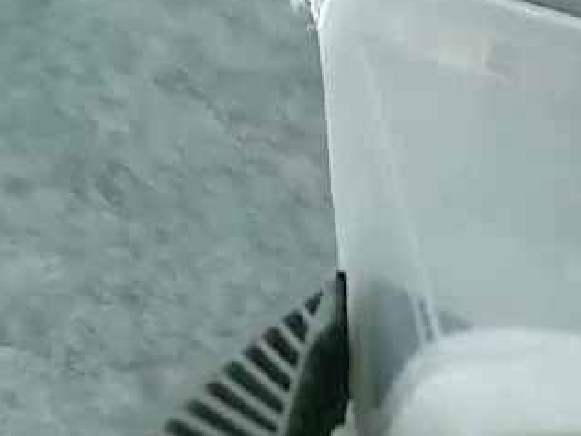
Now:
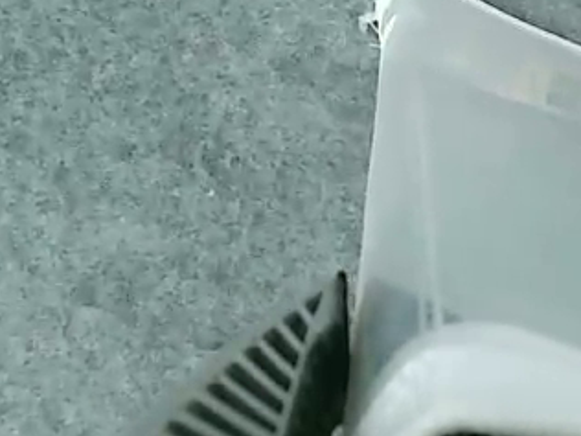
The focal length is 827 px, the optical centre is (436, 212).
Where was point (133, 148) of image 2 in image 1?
[26, 183]
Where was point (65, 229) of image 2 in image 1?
out of view
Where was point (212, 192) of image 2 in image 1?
[112, 215]
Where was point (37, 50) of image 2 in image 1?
out of view
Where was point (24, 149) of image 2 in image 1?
out of view
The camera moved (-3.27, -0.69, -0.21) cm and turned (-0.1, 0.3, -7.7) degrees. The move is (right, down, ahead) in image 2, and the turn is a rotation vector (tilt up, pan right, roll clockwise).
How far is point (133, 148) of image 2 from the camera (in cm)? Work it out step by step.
Match in image 1: (26, 183)
Lens distortion: small
Without the rotation = (26, 183) rotated by (0.1, -0.3, 7.7) degrees = (28, 126)
Parallax in x = 28 − 133 = -105 px
Pixels from centre = 28 − 436 = -408 px
Depth = (focal length × move right − pixels from centre × move ahead) / parallax = (827 × (-3.27) − (-408) × (-0.21)) / (-105) = (-2704.29 − 85.68) / (-105) = -2789.97 / (-105) = 26.6 cm
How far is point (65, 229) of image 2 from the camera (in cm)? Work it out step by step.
Match in image 1: out of view, so can't triangulate
Estimated depth ≈ 26.8 cm
